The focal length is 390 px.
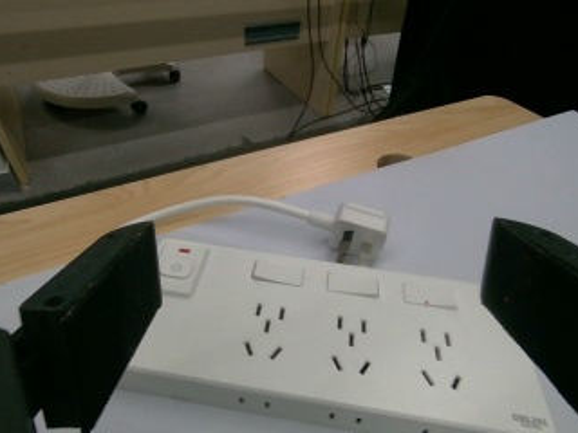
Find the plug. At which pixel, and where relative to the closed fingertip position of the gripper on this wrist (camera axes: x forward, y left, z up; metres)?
[358, 228], offset (0.144, -0.039, 0.000)

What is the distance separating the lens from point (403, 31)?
1.34m

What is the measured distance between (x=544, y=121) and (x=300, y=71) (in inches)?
57.32

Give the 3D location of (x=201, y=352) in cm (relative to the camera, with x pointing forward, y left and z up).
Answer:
(19.2, 4.3, -6.7)

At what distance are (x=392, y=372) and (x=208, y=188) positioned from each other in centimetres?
23.4

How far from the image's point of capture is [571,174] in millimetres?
376

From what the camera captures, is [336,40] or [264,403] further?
[336,40]

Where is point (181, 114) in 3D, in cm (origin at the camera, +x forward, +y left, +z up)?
(170.1, 47.1, 44.6)

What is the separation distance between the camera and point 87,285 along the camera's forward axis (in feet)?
0.22

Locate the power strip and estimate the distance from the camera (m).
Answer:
[329,347], 0.199 m

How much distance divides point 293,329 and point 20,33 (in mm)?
1240

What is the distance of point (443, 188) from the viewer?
34.6cm

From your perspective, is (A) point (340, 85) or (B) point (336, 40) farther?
(A) point (340, 85)

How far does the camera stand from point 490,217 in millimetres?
322

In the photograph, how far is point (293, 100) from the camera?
186.3cm

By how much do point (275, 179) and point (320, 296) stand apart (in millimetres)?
179

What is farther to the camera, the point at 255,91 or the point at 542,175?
the point at 255,91

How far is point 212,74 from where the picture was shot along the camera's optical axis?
79.33 inches

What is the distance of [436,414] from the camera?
0.588 feet
